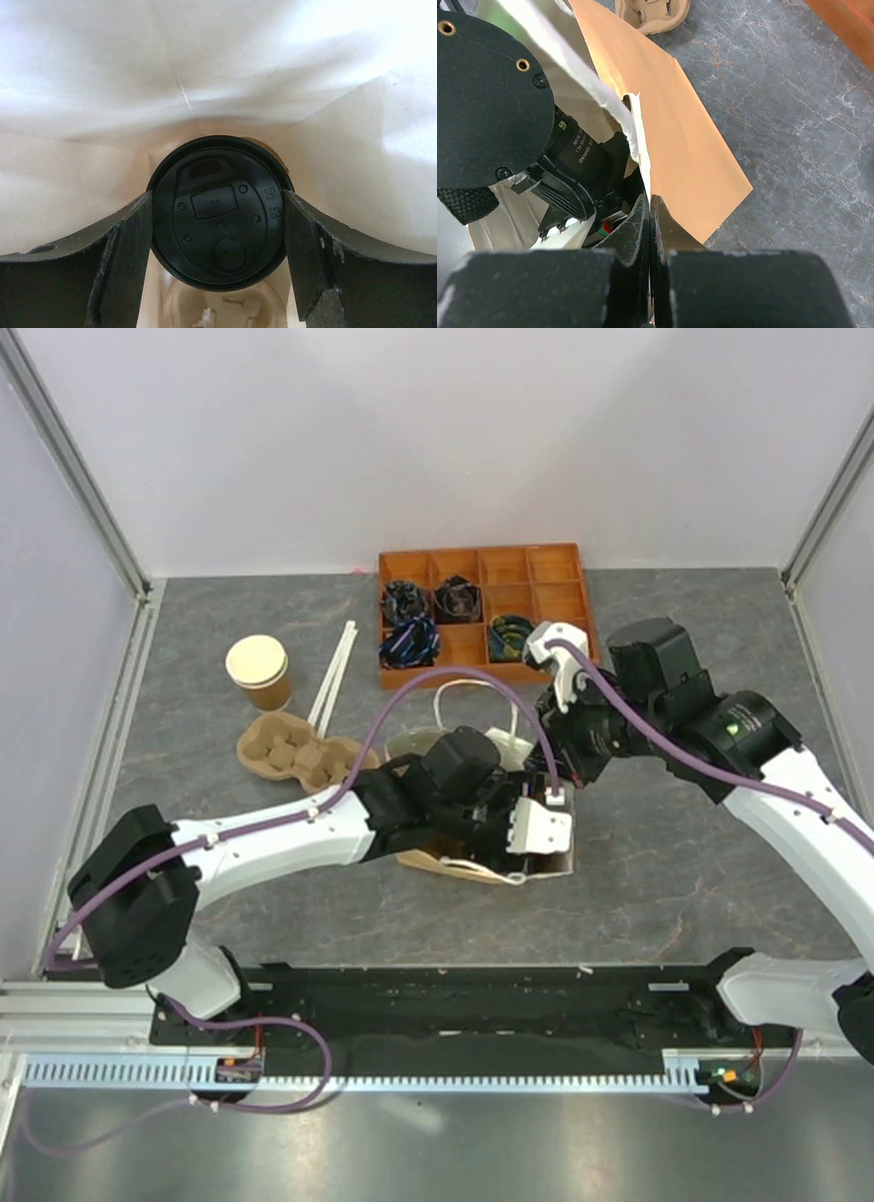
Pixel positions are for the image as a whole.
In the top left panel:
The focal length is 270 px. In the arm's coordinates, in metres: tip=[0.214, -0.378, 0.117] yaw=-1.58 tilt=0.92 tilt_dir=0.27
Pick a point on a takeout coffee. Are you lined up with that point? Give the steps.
Takeout coffee: at (218, 226)
Going straight down, the gripper lands at: (220, 198)
Error right in the picture ~ -0.001 m
Error up in the picture ~ -0.016 m
Picture right, in the arm's axes = (cos(yaw), sin(yaw)) = (cos(-1.58), sin(-1.58)) = (-0.009, -1.000)
Picture up, in the arm's axes = (-sin(yaw), cos(yaw)) = (1.000, -0.009)
Move = error right * picture right + error up * picture up = -0.001 * (-0.009, -1.000) + (-0.016) * (1.000, -0.009) = (-0.016, 0.001) m
New position = tip + move = (0.214, -0.378) + (-0.016, 0.001) = (0.198, -0.377) m
Distance to move = sqrt((-0.016)**2 + 0.001**2) = 0.016 m
Lined up (within 0.02 m)? 0.016 < 0.02, so yes
